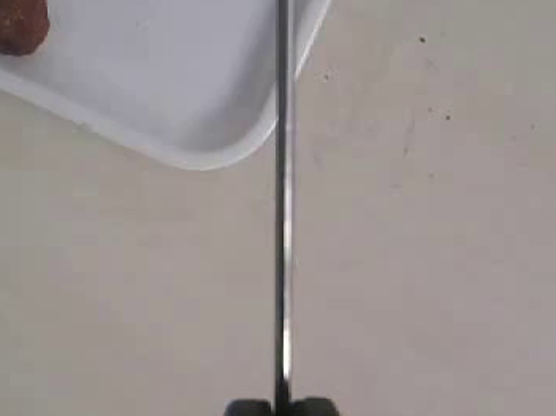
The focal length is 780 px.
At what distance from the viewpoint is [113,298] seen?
292 millimetres

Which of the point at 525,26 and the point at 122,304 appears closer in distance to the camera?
the point at 525,26

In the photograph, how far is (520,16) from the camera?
26.0 cm

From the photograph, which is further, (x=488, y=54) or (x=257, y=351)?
(x=257, y=351)

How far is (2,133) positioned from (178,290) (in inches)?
3.40

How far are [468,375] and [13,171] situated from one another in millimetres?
182

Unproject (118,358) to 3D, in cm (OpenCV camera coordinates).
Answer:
(-6.1, 5.8, 29.6)

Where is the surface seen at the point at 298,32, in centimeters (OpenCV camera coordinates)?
(0.7, -5.8, 26.3)

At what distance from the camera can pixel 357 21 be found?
267mm

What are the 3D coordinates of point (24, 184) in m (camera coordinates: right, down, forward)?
(-0.094, -0.009, 0.291)

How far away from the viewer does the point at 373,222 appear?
275 mm

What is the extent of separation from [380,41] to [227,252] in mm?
91

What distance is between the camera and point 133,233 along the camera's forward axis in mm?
288

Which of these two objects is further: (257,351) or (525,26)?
(257,351)

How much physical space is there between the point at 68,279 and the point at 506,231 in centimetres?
16.0

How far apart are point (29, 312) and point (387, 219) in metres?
0.140

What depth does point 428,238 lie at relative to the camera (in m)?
0.274

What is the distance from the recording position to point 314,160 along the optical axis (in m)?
0.275

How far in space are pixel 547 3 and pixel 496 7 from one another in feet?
0.052

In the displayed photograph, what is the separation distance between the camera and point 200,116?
0.907 feet

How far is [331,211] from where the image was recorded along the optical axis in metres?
0.277
